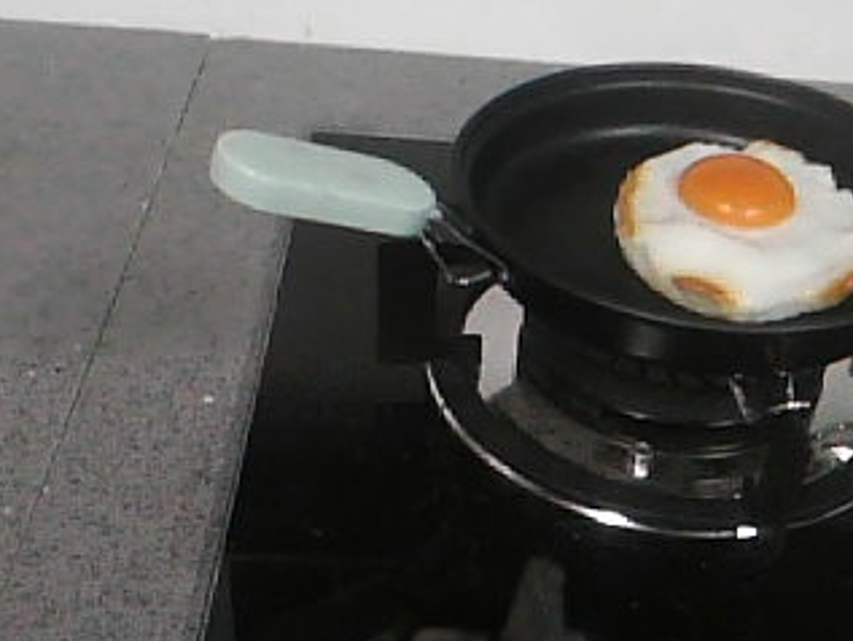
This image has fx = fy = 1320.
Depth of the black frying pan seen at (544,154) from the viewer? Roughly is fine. 47 cm.
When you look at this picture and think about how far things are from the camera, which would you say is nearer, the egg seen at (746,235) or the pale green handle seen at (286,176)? The pale green handle.
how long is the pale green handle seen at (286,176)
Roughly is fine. 6 cm.
